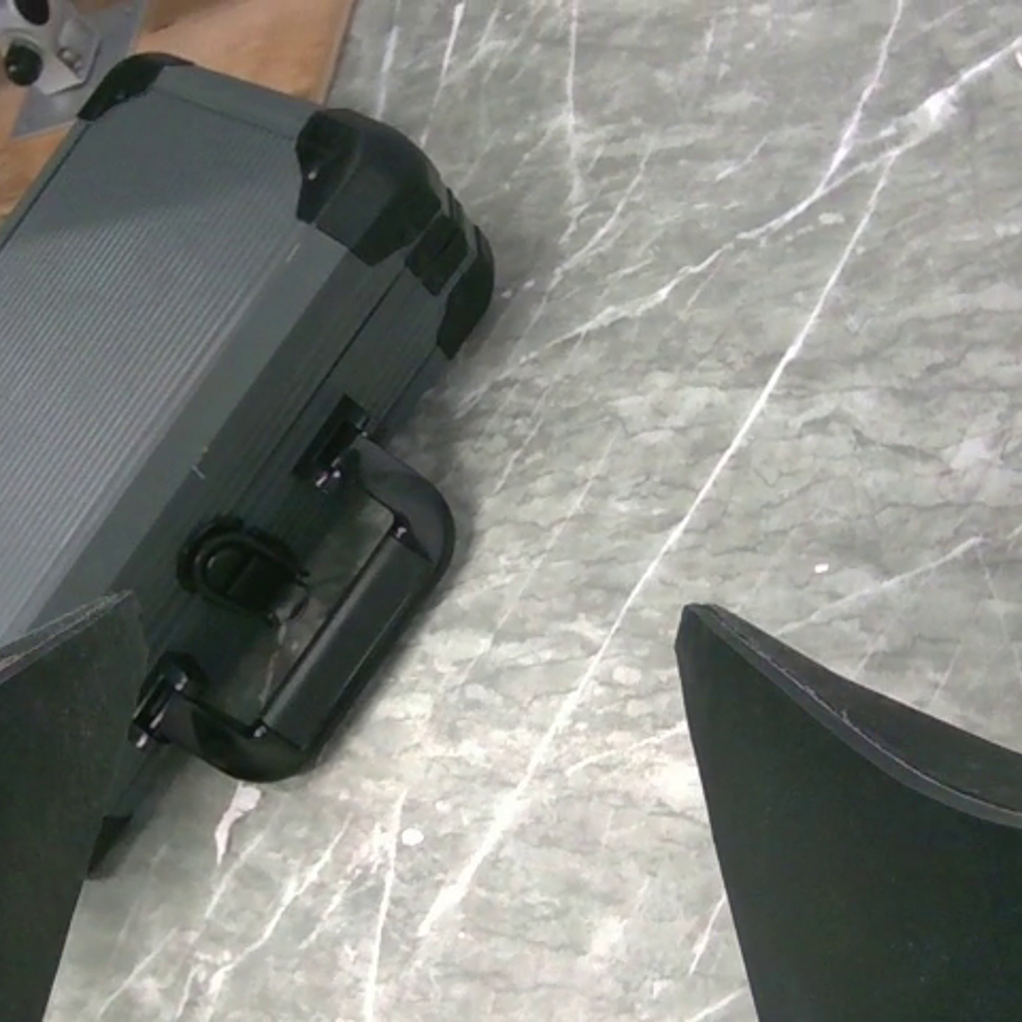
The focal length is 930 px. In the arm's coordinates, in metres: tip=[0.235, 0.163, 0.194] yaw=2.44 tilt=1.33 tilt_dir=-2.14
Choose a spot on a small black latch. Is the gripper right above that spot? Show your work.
Small black latch: at (239, 565)
Going straight down, the gripper lands at: (699, 773)
Offset right in the picture ≈ -0.152 m
Offset up in the picture ≈ 0.080 m
Picture right, in the arm's axes = (cos(yaw), sin(yaw)) = (cos(2.44), sin(2.44)) = (-0.764, 0.645)
Picture up, in the arm's axes = (-sin(yaw), cos(yaw)) = (-0.645, -0.764)
Move = offset right · picture right + offset up · picture up = -0.152 · (-0.764, 0.645) + 0.080 · (-0.645, -0.764) = (0.065, -0.159) m
Goal = tip + move = (0.235, 0.163) + (0.065, -0.159) = (0.300, 0.004) m
Distance to move = √(0.065² + (-0.159)²) = 0.172 m
Lined up (within 0.02 m)? 0.172 ≥ 0.02, so no
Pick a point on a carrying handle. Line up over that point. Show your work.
Carrying handle: at (262, 750)
Going straight down, the gripper lands at: (699, 773)
Offset right in the picture ≈ -0.158 m
Offset up in the picture ≈ 0.015 m
Picture right, in the arm's axes = (cos(yaw), sin(yaw)) = (cos(2.44), sin(2.44)) = (-0.764, 0.645)
Picture up, in the arm's axes = (-sin(yaw), cos(yaw)) = (-0.645, -0.764)
Move = offset right · picture right + offset up · picture up = -0.158 · (-0.764, 0.645) + 0.015 · (-0.645, -0.764) = (0.111, -0.113) m
Goal = tip + move = (0.235, 0.163) + (0.111, -0.113) = (0.346, 0.050) m
Distance to move = √(0.111² + (-0.113)²) = 0.158 m
Lined up before the move (within 0.02 m)? 0.158 ≥ 0.02, so no
